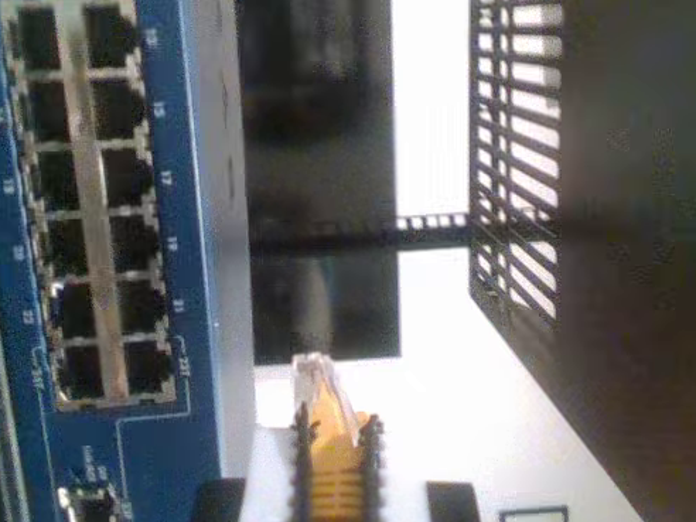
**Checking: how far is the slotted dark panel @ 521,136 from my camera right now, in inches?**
Roughly 19.3 in.

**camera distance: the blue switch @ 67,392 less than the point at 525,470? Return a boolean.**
True

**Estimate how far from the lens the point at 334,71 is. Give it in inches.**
Somewhere near 31.9 in.

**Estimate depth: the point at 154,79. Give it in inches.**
6.9 in.

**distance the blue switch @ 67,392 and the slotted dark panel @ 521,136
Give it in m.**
Just about 0.354 m.

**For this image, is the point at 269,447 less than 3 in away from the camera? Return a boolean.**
False

